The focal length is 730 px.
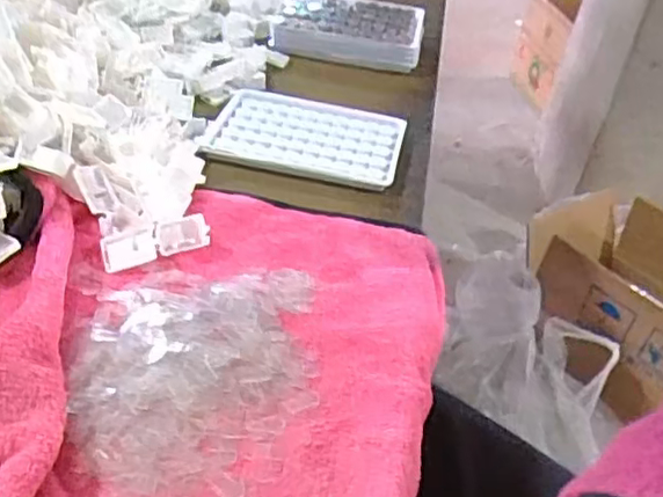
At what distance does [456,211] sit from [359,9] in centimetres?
108.9

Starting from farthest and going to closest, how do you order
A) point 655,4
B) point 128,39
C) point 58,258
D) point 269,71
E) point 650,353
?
point 655,4, point 650,353, point 269,71, point 128,39, point 58,258

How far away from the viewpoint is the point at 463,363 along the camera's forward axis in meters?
1.117

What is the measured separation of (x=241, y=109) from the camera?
52.0 cm

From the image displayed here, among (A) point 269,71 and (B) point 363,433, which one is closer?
(B) point 363,433

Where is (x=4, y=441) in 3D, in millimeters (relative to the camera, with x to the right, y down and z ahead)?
(-121, 71, 269)

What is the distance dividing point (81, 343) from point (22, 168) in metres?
0.108

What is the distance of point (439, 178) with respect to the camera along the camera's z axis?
5.798 feet

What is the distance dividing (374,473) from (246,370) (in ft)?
0.241

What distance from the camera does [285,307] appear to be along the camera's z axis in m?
0.367

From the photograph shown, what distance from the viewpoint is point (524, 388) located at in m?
1.140

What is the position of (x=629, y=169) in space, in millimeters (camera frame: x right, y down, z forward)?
(653, -173, 1586)

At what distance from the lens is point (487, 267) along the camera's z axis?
1.225 m

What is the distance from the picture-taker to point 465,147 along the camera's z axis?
80.08 inches

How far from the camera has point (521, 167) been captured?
2010 mm

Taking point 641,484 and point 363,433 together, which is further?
point 363,433

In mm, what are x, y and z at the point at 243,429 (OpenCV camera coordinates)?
(-37, 76, 308)

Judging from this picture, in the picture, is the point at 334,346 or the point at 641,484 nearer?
the point at 641,484

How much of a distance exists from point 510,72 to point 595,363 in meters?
1.407

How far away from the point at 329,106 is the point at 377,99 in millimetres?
61

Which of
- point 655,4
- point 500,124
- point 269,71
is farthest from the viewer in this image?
point 500,124

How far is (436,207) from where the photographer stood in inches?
65.01

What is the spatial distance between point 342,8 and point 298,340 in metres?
0.383
